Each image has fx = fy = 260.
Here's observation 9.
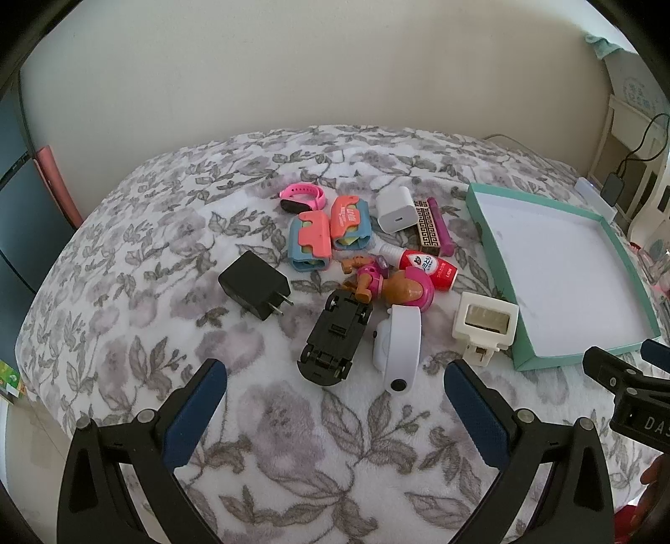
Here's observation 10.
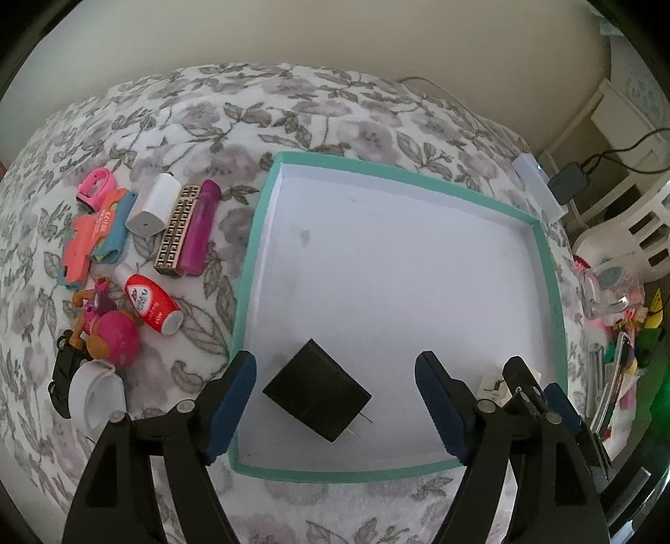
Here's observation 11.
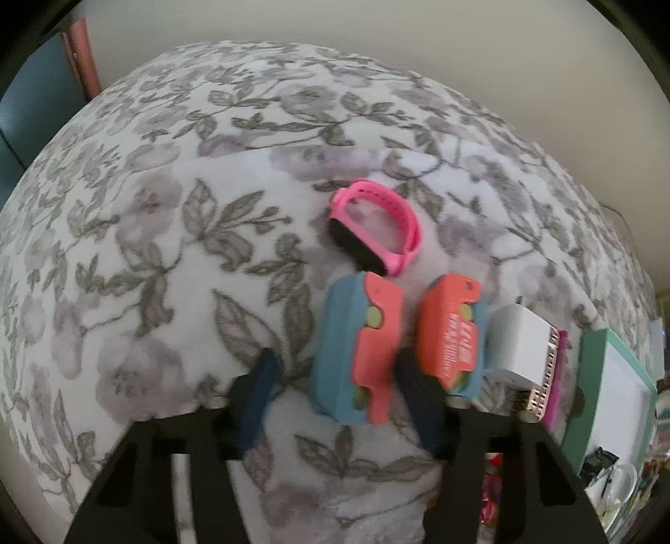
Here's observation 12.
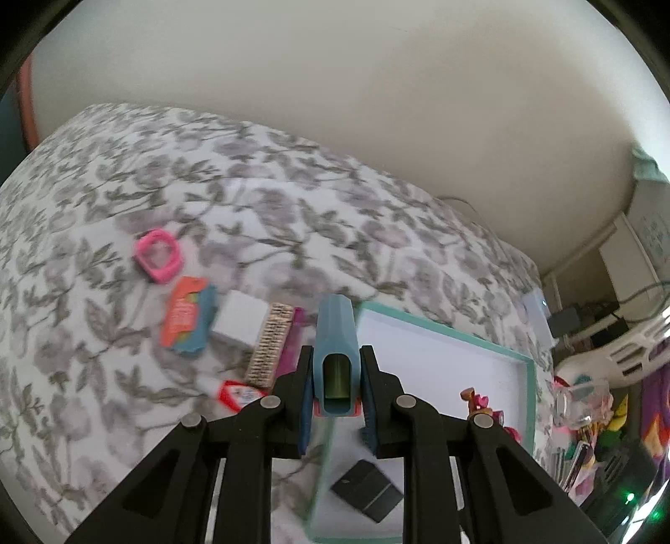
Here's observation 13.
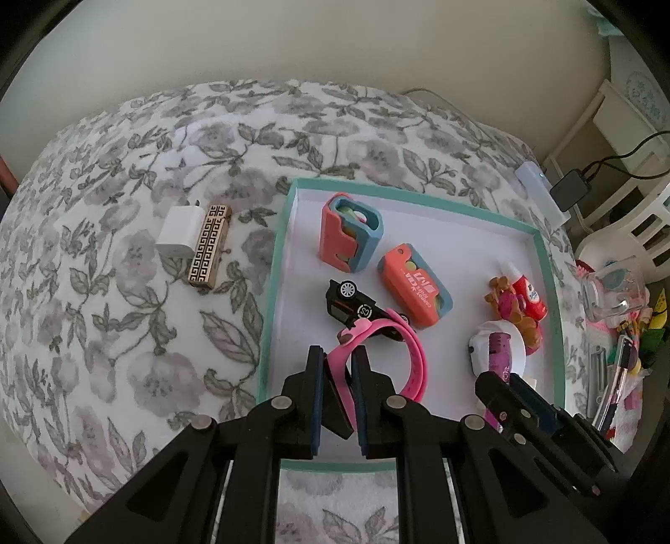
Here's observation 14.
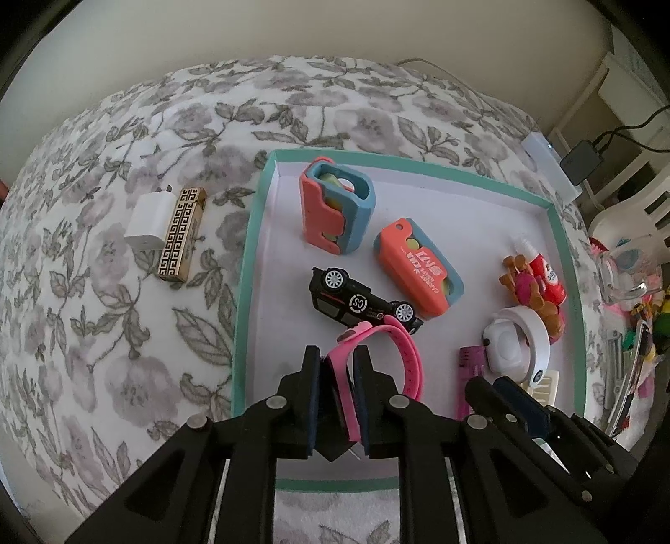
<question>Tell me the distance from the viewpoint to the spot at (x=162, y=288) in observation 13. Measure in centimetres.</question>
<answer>20.0</answer>
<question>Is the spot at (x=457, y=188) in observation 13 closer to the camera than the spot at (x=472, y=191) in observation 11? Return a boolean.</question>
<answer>False</answer>
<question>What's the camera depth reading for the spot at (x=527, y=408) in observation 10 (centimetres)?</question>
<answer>8.4</answer>
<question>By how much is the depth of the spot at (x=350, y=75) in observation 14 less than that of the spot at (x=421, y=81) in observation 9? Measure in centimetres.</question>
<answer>13.7</answer>
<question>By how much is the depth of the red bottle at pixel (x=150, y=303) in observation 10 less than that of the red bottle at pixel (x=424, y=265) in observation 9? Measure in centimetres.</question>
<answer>7.4</answer>
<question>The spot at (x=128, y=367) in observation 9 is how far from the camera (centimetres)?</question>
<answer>19.2</answer>
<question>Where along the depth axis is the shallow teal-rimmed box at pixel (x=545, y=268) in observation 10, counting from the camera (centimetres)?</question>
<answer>21.5</answer>
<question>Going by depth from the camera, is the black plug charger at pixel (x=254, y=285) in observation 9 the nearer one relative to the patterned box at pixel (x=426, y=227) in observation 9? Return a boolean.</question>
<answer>True</answer>
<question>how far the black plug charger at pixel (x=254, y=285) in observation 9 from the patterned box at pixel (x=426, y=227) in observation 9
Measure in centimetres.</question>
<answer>18.1</answer>
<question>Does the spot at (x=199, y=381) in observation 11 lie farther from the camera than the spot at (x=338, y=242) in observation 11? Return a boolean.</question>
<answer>False</answer>
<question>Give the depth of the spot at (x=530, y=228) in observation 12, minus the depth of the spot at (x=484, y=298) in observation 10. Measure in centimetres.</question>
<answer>24.1</answer>
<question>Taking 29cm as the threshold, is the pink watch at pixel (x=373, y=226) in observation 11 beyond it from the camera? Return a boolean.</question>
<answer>False</answer>
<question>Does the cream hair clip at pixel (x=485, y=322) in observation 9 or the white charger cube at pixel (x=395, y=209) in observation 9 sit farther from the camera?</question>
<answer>white charger cube</answer>
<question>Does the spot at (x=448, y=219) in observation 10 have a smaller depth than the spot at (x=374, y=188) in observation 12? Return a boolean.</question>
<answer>True</answer>
